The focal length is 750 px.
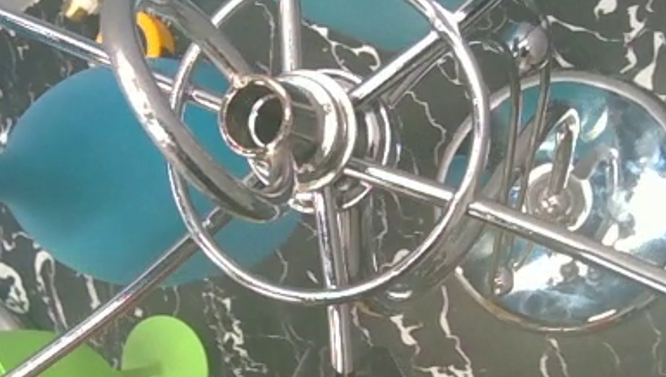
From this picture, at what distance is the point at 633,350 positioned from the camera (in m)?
0.395

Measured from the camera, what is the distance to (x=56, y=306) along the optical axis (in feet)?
1.887

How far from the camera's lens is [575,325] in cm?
40.8

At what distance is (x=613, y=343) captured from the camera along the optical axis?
1.313 feet

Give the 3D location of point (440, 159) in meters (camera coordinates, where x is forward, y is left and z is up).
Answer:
(0.447, -0.064, 0.016)

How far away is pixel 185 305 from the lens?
523mm

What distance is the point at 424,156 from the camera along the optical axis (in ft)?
1.487

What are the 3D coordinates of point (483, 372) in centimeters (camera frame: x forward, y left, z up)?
(43.0, -8.9, -10.8)

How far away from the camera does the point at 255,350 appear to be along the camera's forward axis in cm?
49.7

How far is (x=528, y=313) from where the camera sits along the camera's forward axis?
0.418 metres

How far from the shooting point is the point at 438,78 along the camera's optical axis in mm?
455
